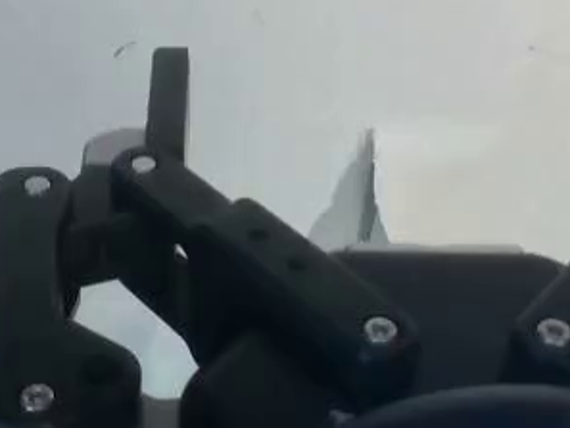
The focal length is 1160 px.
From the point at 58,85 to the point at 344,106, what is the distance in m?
0.168

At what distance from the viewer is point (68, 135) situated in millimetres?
705

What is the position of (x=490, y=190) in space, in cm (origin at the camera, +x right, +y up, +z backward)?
(12.7, 1.4, -73.1)

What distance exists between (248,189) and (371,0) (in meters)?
0.157

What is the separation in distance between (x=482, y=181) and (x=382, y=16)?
13.9 cm

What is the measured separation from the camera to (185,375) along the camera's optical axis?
33.23 inches

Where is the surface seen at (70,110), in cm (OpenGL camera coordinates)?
(-12.8, 6.2, -69.2)

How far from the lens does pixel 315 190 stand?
2.407 ft

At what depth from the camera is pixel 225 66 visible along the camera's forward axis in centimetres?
66.6

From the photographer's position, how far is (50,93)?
2.241ft

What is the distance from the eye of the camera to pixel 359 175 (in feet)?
2.375

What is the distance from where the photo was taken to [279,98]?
68.2cm

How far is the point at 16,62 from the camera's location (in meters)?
0.668

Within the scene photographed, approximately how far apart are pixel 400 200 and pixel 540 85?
110mm

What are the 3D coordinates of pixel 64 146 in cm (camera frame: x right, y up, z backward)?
(-13.5, 4.1, -71.2)

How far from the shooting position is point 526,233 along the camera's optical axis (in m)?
0.756
